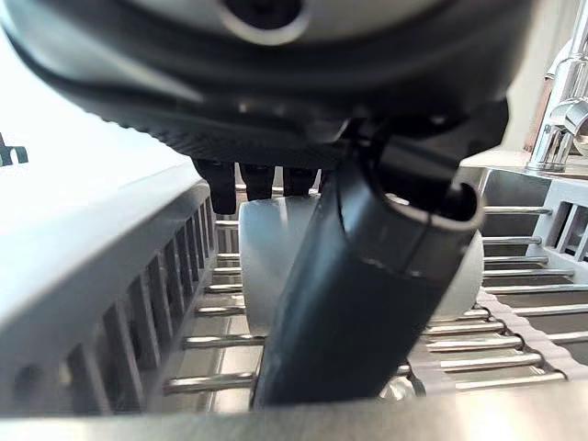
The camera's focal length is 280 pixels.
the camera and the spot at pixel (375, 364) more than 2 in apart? yes
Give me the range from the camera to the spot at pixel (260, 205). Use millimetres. Seen from the camera, the spot at pixel (260, 205) lies at a depth of 113 mm.
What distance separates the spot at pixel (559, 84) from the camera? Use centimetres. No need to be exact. The distance between the lens and the spot at pixel (559, 84) is 39 cm.
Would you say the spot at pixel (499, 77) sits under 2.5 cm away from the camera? no
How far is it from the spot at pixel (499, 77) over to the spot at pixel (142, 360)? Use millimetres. The spot at pixel (499, 77) and the spot at pixel (142, 360) are 127 mm apart.
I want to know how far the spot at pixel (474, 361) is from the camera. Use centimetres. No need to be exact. The distance from the camera to the spot at pixel (474, 361) is 15 cm.
